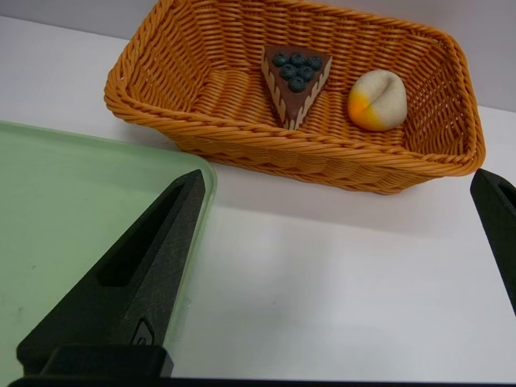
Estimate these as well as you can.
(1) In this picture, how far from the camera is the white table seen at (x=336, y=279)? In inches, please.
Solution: 11.4
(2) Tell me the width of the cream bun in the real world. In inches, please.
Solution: 2.3
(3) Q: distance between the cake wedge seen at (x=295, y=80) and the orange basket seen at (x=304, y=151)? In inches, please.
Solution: 4.2
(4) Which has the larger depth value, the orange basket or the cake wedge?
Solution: cake wedge
